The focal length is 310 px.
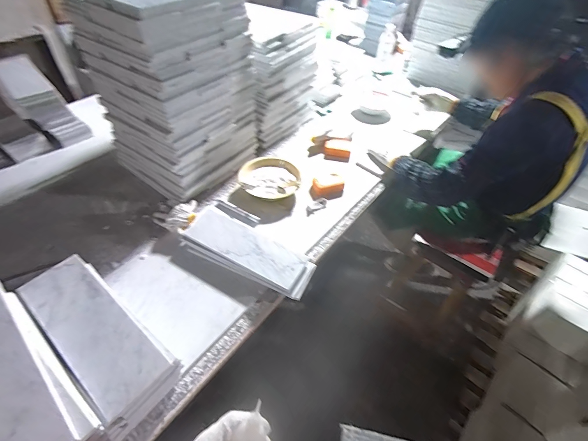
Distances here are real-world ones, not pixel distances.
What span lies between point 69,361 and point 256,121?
784 millimetres

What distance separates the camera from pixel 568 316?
1.16 metres

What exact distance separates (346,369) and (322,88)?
138.0 cm

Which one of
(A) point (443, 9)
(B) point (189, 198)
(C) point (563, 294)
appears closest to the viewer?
(B) point (189, 198)

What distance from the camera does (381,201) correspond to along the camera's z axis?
1.13 metres

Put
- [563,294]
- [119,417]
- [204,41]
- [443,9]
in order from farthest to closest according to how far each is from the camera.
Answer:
[443,9] → [563,294] → [204,41] → [119,417]

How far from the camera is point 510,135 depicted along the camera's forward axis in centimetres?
83.4

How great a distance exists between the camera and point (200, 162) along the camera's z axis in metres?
0.88

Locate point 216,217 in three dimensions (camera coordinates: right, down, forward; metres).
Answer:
(-0.202, -0.007, 0.817)

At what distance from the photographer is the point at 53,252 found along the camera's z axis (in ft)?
2.67

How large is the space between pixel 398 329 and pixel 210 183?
1202 millimetres

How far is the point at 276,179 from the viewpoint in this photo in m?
0.94

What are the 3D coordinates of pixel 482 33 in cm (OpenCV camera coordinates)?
(50.9, -50.6, 84.8)

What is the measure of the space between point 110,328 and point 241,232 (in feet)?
1.15

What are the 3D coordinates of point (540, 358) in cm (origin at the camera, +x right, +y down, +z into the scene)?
(97.7, 54.7, 124.0)

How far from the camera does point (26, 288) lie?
1.833 ft

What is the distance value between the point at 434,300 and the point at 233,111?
1248mm

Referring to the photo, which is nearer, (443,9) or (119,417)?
(119,417)

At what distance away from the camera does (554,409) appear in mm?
1030

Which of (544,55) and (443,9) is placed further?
(443,9)

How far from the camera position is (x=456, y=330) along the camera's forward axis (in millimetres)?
1452

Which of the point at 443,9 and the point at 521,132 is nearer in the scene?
the point at 521,132

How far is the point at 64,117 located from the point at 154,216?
54.2cm
